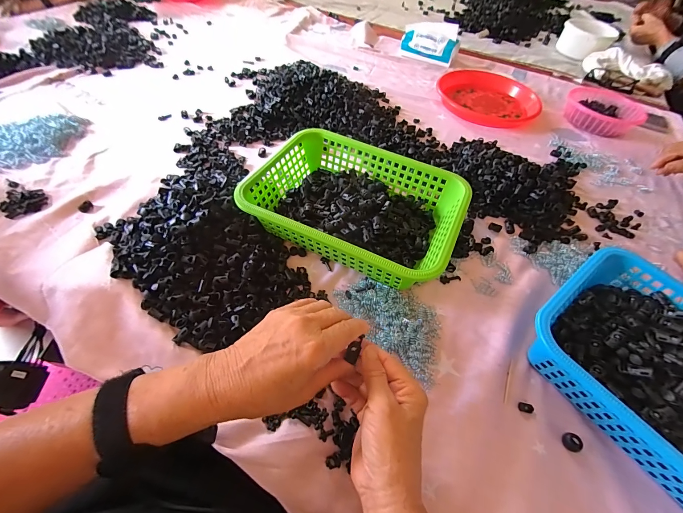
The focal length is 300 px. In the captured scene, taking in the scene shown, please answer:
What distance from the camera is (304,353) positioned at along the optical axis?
23.0cm

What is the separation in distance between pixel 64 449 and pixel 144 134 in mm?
580

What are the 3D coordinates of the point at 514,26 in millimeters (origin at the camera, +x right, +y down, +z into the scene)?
(608, -807, 1041)

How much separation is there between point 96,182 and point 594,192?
0.925m

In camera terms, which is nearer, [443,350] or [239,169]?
[443,350]

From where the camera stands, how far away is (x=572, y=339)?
0.360 m

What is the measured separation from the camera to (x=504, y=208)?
51.9 cm

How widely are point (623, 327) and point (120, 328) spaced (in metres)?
0.593

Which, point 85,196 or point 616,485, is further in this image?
point 85,196

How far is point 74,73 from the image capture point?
2.321 ft

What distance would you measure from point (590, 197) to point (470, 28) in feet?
2.840

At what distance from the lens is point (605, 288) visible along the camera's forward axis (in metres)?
0.397

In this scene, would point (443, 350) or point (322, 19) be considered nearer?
point (443, 350)

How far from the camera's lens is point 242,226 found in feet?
1.422

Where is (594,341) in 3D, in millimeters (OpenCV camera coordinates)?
(297, 99, 349)

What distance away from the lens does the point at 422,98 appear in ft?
2.507

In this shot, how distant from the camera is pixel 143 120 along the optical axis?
617 millimetres

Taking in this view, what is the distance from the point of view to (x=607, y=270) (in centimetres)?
39.7

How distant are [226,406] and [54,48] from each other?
1032 millimetres

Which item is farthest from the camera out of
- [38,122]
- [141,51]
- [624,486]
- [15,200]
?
[141,51]

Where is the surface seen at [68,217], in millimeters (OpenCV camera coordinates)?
(-421, -61, 455)

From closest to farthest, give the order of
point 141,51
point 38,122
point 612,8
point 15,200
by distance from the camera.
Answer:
point 15,200 → point 38,122 → point 141,51 → point 612,8

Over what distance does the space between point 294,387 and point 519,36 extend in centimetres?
141.1
